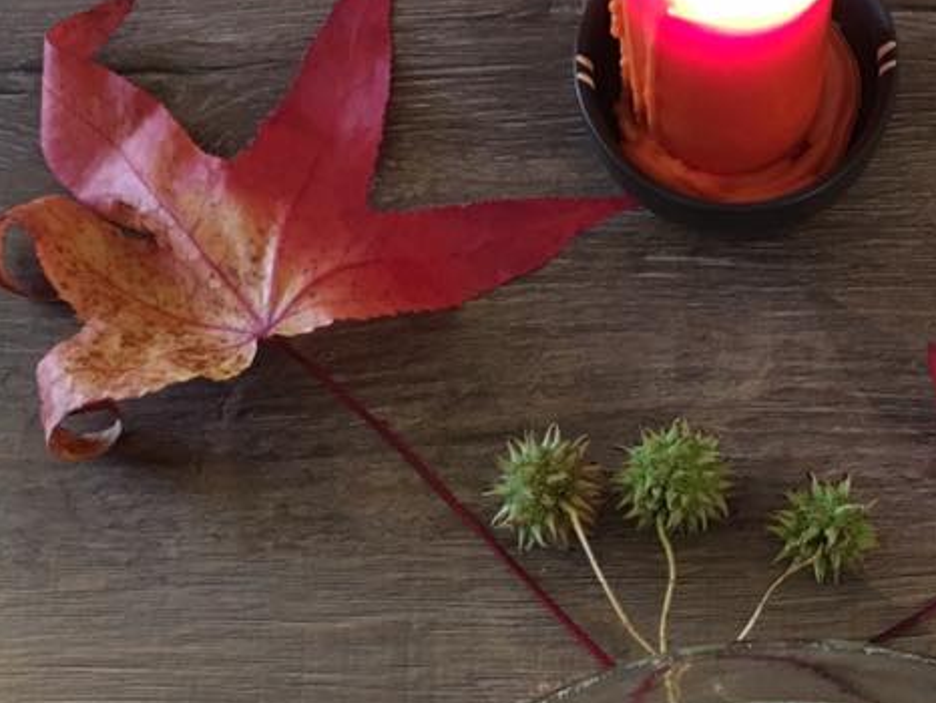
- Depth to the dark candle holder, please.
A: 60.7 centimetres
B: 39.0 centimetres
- A
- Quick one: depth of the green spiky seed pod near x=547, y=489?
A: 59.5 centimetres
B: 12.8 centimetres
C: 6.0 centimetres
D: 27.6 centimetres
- A
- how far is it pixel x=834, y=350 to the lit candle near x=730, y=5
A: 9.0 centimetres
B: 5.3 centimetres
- A
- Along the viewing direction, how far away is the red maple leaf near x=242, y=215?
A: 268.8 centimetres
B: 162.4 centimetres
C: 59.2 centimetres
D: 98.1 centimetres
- C
